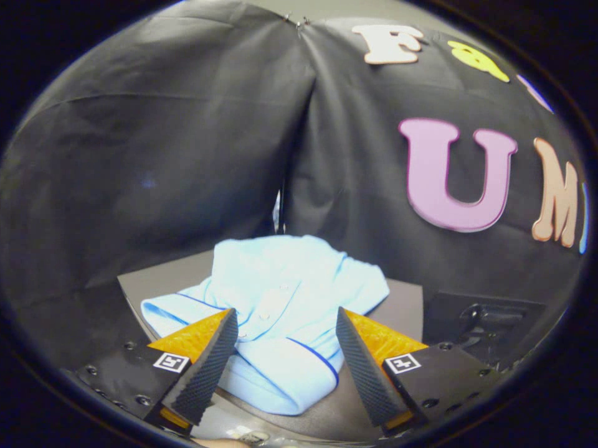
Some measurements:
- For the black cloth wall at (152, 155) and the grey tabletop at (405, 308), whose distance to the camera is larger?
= black cloth wall
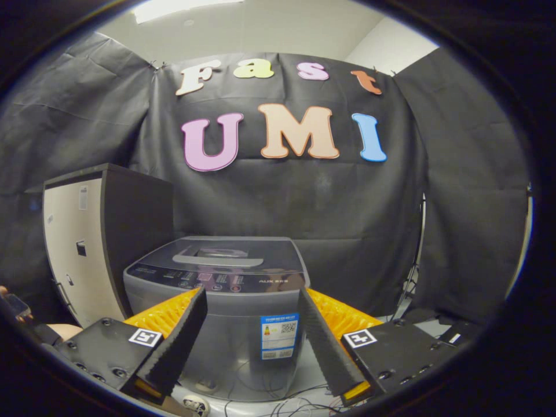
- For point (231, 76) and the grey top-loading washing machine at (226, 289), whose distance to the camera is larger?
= point (231, 76)
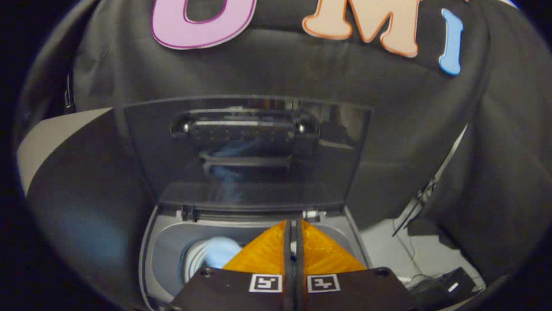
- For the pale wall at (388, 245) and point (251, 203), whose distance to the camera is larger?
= pale wall at (388, 245)
